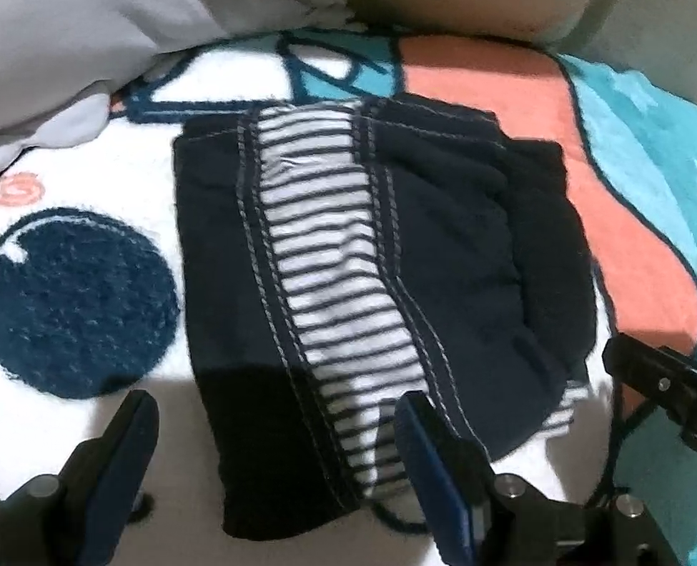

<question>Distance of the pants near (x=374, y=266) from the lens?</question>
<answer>Around 14.3 cm.</answer>
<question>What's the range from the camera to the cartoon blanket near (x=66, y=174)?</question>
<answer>Around 17.9 cm.</answer>
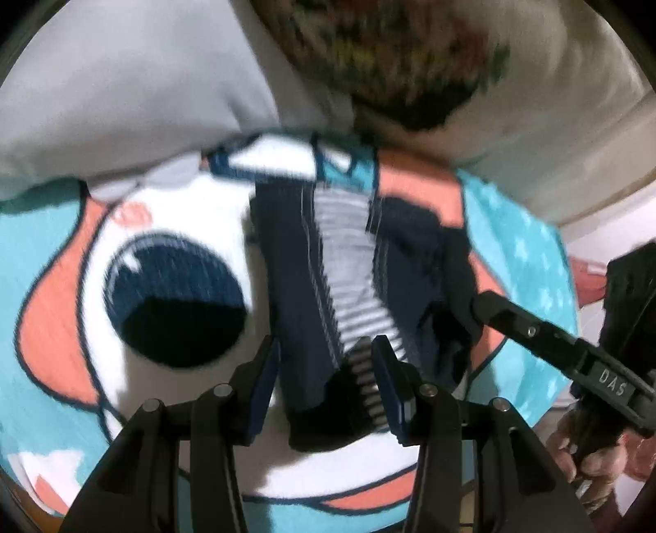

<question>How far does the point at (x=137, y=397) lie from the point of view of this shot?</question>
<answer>Around 11.0 cm.</answer>
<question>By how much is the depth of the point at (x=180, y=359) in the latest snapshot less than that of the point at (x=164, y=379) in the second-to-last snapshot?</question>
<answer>2.5 cm.</answer>
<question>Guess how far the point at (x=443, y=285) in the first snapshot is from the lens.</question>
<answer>Around 14.5 cm.</answer>
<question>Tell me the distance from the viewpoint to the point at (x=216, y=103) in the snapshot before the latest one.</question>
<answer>Around 20.4 cm.</answer>
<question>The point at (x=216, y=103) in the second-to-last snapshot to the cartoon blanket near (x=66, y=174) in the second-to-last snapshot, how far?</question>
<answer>Around 8.5 cm.</answer>
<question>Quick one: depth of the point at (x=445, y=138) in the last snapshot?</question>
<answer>Around 20.4 cm.</answer>
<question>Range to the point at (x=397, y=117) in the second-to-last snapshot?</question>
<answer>Around 15.3 cm.</answer>
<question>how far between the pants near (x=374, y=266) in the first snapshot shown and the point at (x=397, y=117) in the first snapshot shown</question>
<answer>Around 5.7 cm.</answer>
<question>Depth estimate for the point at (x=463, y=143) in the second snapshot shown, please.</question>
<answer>Around 20.6 cm.</answer>
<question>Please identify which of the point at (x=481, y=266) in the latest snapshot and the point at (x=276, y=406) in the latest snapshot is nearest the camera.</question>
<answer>The point at (x=276, y=406) in the latest snapshot.</answer>
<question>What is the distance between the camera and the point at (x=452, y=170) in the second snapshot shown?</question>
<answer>Around 28.8 cm.</answer>
